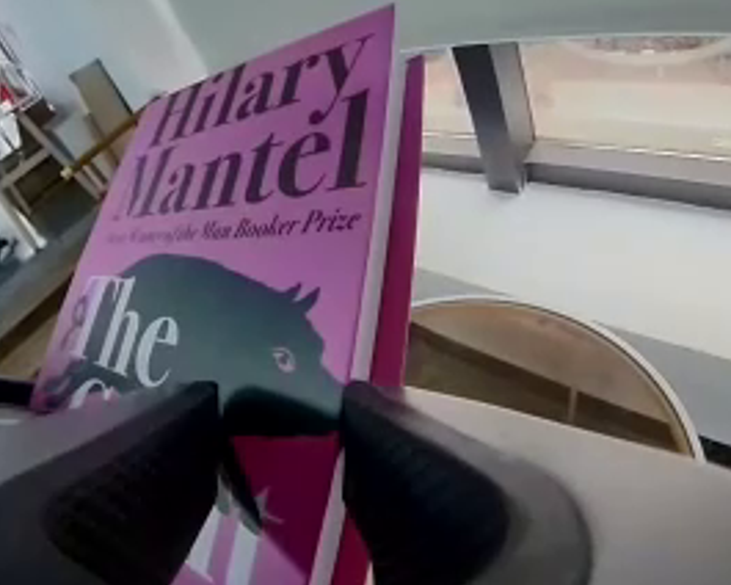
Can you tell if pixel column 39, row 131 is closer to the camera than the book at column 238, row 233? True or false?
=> False
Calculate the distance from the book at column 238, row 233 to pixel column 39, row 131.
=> About 2.855 m
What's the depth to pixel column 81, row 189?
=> About 2.654 m
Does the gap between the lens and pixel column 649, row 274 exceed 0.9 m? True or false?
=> False
